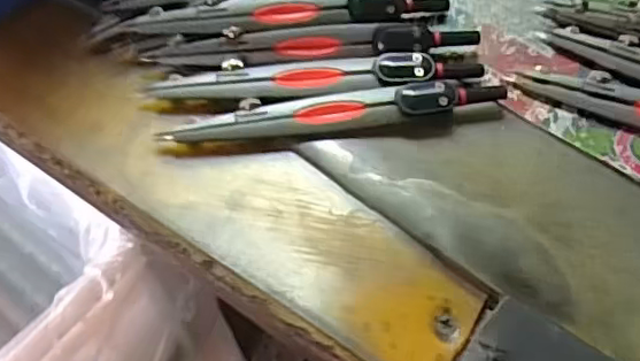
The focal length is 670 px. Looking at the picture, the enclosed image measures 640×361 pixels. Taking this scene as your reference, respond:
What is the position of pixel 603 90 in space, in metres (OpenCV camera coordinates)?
(0.112, -0.036, 0.258)

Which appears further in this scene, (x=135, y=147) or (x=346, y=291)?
(x=135, y=147)

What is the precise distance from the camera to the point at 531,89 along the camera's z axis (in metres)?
0.266

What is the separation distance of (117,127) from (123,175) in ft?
0.071

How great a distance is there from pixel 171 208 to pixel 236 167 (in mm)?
28

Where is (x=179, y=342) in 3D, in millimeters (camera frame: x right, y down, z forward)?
(-114, 131, 554)

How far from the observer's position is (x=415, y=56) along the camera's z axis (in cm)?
26.0

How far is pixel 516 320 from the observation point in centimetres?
21.5

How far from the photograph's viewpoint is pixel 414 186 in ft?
0.798

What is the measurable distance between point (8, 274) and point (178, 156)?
396 millimetres

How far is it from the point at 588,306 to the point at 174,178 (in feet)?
0.504

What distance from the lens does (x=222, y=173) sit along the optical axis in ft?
0.821

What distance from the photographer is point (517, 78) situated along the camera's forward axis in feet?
0.880

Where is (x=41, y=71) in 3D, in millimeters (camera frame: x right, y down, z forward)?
(-115, -45, 283)

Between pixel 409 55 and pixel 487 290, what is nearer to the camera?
pixel 487 290

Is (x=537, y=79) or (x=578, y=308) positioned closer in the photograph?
(x=578, y=308)

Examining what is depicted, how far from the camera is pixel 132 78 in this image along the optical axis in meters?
0.266

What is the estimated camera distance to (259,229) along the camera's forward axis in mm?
235

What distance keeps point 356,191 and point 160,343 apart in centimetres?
31.6

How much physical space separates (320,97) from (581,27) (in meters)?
0.116

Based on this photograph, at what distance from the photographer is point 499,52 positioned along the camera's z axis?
0.276 metres
